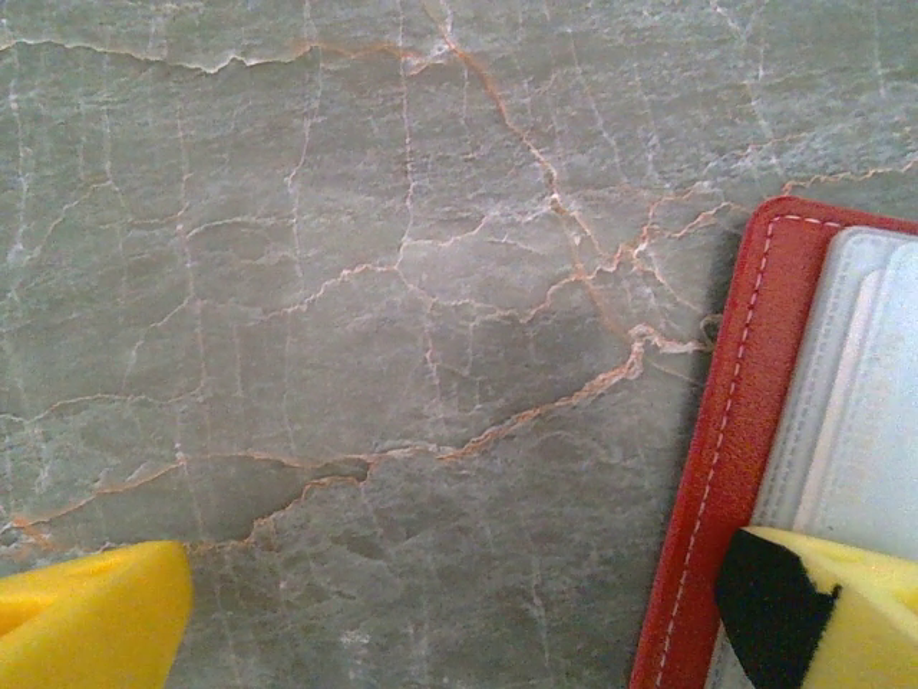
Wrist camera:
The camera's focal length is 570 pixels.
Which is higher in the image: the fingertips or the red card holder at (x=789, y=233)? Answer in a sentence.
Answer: The red card holder at (x=789, y=233) is higher in the image.
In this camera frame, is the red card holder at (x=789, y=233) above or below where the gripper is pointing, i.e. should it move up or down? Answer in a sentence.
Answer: Go up to aim at the red card holder at (x=789, y=233).
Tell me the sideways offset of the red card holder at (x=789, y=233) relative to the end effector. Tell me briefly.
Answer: 2.2 inches right, more or less.
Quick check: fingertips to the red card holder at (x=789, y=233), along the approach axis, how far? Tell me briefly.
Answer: 0.9 inches ahead.
